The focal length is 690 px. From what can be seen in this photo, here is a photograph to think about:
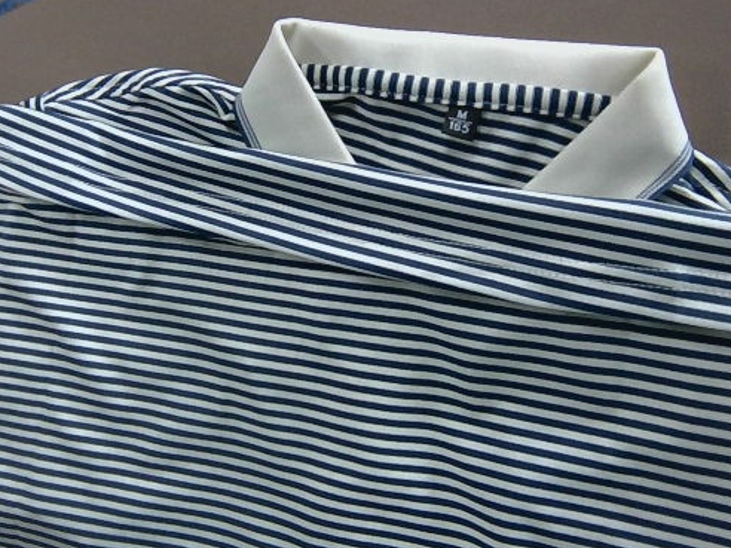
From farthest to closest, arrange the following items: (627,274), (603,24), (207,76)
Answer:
(207,76) > (603,24) > (627,274)

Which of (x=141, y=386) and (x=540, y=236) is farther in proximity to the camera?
(x=141, y=386)

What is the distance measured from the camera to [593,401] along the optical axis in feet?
0.898

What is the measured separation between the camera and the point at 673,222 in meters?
0.254

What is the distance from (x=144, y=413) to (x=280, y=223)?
0.376ft

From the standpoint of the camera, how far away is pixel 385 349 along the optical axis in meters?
0.290

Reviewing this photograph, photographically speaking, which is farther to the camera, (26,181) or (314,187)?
(26,181)

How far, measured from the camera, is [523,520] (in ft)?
0.923

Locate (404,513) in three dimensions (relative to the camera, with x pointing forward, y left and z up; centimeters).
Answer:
(29.1, -1.6, -10.0)

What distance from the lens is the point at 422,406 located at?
28.9 centimetres

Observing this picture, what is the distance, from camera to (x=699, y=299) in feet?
0.838

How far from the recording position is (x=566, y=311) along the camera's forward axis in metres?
0.270

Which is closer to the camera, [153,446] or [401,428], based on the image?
[401,428]

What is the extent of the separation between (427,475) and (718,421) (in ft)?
0.375

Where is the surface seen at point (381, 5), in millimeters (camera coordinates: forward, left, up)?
(303, -7, 120)

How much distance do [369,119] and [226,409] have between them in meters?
0.144

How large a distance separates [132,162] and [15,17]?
0.423ft

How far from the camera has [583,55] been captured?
0.889 ft

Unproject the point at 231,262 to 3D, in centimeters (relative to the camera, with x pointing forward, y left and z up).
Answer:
(30.6, 6.0, 0.5)

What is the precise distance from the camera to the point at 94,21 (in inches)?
13.48

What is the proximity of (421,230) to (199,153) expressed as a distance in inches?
4.00

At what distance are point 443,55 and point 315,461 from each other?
0.593 feet

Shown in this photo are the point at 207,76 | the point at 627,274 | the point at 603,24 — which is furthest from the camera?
the point at 207,76
